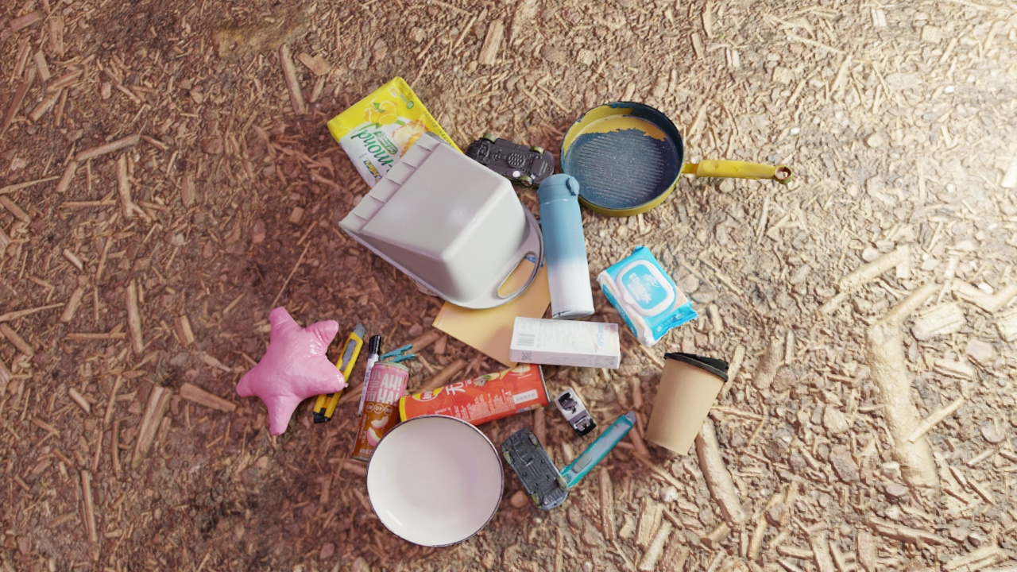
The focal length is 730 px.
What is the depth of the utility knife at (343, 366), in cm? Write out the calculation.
Edge pixels: (362, 325), (316, 423)
Actual size across the view ≈ 17.0 cm
Apparent size = √((362 − 316)² + (423 − 325)²) = 108 px
Depth = focal length × actual size ÷ apparent size = 730 × 17.0 ÷ 108 = 114.9 cm
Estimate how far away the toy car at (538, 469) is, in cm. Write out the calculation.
Edge pixels: (511, 434), (559, 505)
Actual size across the view ≈ 12.2 cm
Apparent size = √((559 − 511)² + (505 − 434)²) = 86 px
Depth = focal length × actual size ÷ apparent size = 730 × 12.2 ÷ 86 = 103.6 cm
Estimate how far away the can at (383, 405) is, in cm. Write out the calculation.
Edge pixels: (390, 361), (366, 461)
Actual size across the view ≈ 15.4 cm
Apparent size = √((390 − 366)² + (461 − 361)²) = 103 px
Depth = focal length × actual size ÷ apparent size = 730 × 15.4 ÷ 103 = 109.1 cm
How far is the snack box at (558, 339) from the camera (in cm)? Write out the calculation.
Edge pixels: (511, 340), (620, 347)
Actual size across the view ≈ 16.0 cm
Apparent size = √((620 − 511)² + (347 − 340)²) = 109 px
Depth = focal length × actual size ÷ apparent size = 730 × 16.0 ÷ 109 = 107.2 cm
